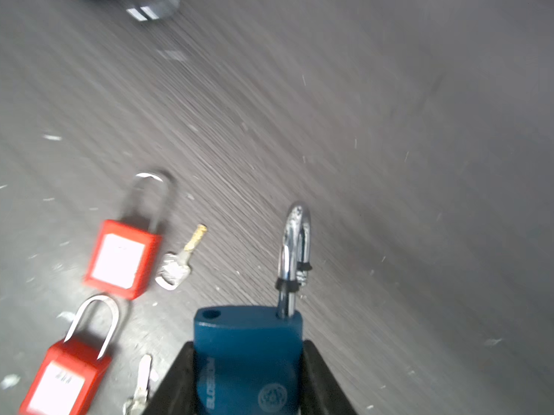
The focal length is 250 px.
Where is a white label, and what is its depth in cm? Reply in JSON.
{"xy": [120, 252], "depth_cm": 17.9}
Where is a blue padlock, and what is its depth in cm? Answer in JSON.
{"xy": [247, 339], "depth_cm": 7.7}
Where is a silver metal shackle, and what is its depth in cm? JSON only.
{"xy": [294, 266], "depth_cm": 8.1}
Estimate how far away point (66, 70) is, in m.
0.209
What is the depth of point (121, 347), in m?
0.194
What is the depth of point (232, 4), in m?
0.217
